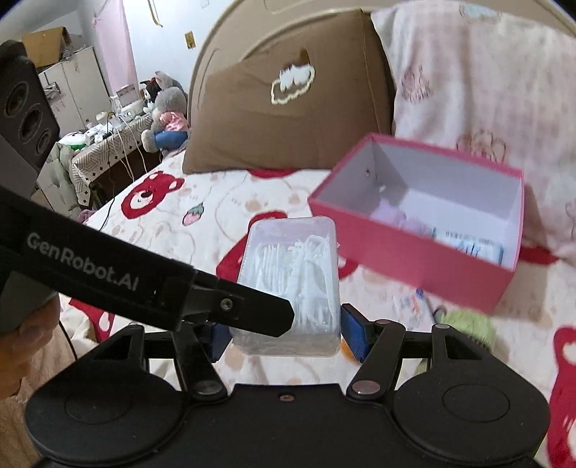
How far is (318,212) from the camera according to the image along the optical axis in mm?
365

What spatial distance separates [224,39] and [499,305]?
1008 millimetres

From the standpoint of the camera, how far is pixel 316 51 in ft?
1.481

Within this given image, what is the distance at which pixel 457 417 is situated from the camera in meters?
0.041

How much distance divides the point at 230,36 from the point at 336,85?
50.0 cm

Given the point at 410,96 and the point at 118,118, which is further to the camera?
the point at 118,118

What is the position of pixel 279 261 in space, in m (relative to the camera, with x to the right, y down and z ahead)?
(-0.004, 0.007, 0.139)

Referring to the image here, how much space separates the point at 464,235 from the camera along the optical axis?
36.3 centimetres

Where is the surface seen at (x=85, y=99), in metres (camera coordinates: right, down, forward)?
(-2.154, -1.606, 1.926)

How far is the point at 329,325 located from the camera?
0.384 feet

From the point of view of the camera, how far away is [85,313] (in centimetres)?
43.1

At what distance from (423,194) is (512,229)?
18.7 cm

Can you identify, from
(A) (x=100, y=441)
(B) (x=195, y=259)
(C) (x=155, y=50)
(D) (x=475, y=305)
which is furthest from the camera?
(C) (x=155, y=50)

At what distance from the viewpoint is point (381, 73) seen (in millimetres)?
434

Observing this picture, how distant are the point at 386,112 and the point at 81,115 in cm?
304.0

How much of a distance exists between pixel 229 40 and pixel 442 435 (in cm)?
98.2

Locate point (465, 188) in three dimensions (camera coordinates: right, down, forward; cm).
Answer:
(30.5, -10.3, 37.5)

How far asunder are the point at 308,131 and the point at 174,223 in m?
0.380

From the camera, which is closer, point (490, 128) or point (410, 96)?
point (490, 128)

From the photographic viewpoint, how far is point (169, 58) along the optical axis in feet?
3.445

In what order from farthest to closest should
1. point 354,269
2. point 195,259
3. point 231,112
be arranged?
point 231,112 → point 195,259 → point 354,269

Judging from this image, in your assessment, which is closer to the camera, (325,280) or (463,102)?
(325,280)

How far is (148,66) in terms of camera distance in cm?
123.5
